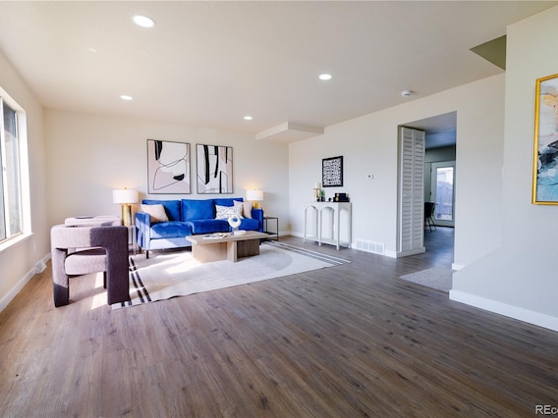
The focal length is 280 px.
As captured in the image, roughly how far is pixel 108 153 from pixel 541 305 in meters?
6.26

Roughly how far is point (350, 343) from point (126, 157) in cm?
510

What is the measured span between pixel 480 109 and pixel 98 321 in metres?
4.73

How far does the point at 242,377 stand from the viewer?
1.67m

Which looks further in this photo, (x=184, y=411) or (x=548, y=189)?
(x=548, y=189)

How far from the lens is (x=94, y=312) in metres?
2.57

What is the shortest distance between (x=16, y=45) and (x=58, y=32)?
0.59 metres

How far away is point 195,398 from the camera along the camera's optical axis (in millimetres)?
1494

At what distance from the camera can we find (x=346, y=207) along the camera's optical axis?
5.36 meters

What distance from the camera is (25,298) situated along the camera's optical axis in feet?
9.47

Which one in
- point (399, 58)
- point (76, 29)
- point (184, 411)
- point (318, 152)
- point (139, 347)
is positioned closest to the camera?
point (184, 411)

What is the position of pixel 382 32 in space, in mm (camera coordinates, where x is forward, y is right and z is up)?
(2484, 923, 1563)

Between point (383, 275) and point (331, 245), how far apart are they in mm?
2021

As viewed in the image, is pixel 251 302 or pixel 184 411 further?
pixel 251 302

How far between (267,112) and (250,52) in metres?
2.08

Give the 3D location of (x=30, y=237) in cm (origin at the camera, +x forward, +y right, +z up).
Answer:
(360, -309, -36)

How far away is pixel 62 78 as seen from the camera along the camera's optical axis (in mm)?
3476

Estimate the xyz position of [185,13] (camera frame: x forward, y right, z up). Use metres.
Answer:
(2.24, -0.73, 1.54)

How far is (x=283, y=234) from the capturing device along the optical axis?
7.12 meters

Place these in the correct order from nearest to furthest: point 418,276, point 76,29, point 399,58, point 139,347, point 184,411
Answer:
point 184,411, point 139,347, point 76,29, point 399,58, point 418,276

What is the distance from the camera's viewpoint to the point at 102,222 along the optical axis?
3.44 metres

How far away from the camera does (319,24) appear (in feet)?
7.77
